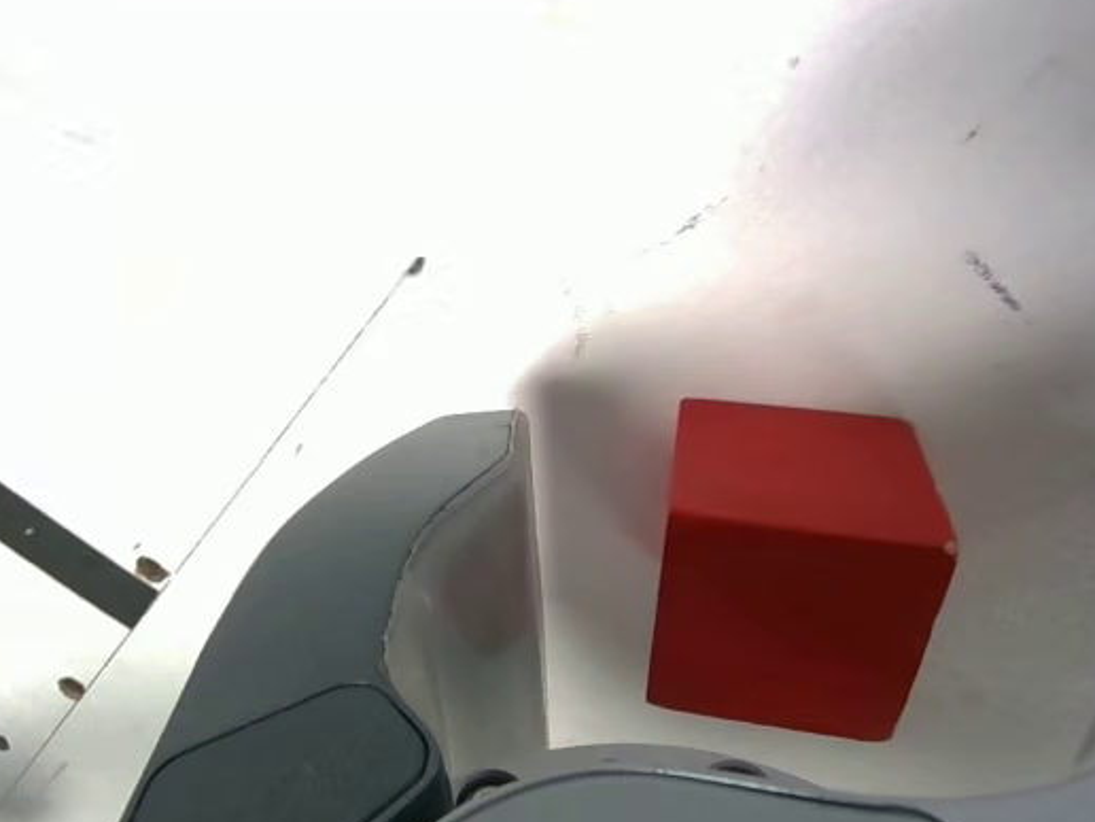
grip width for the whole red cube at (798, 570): 4.0 cm
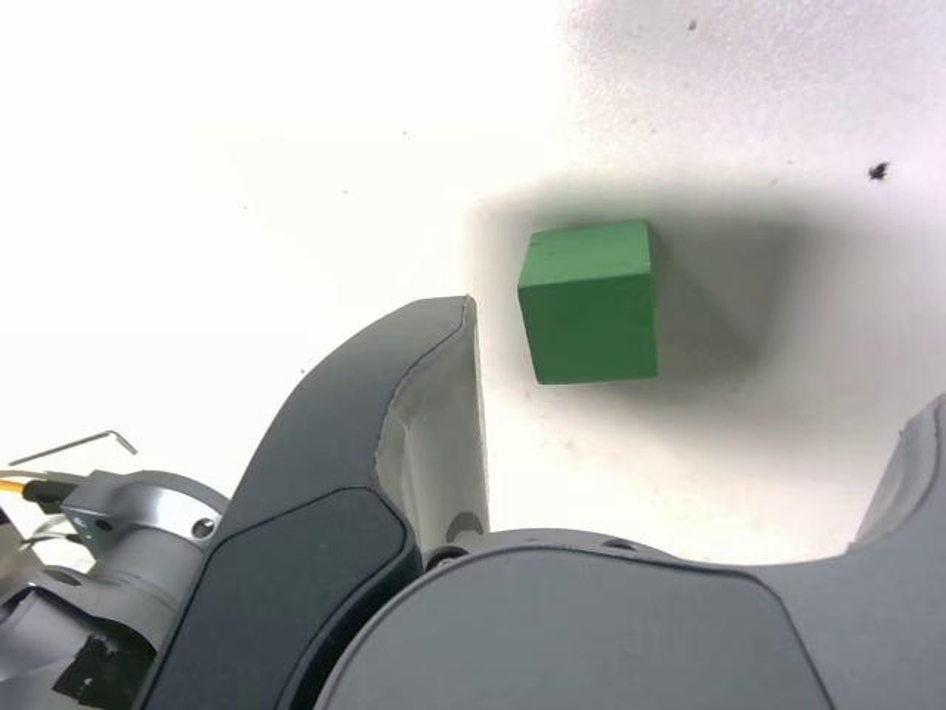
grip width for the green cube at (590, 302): 4.0 cm
